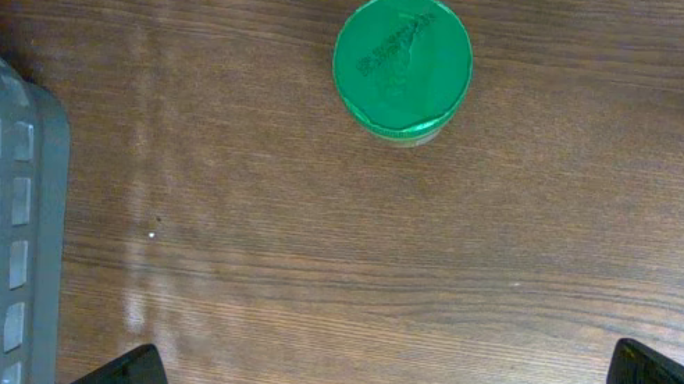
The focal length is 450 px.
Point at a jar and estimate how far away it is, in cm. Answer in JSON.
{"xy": [402, 66], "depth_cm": 21.0}
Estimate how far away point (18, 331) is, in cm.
26.2
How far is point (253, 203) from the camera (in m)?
0.30
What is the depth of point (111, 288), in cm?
31.0
